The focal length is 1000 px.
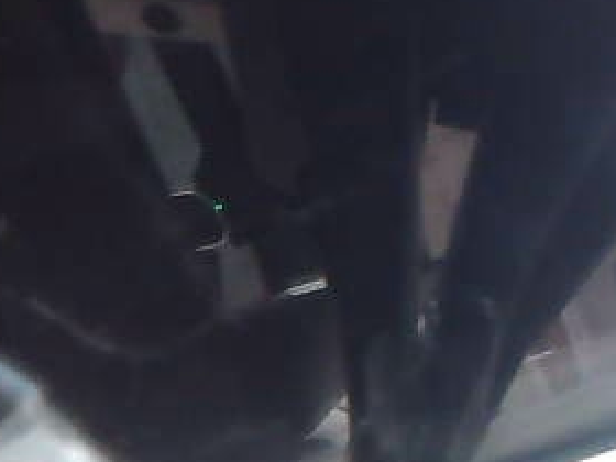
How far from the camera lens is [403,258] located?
0.110 meters

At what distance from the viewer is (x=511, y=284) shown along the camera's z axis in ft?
0.345

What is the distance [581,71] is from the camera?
9.9 centimetres

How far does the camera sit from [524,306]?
0.344 feet

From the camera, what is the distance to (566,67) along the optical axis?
0.328 feet

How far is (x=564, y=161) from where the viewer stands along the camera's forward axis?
101 mm

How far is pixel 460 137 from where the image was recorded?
106mm

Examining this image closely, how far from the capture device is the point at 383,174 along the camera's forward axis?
0.110 meters
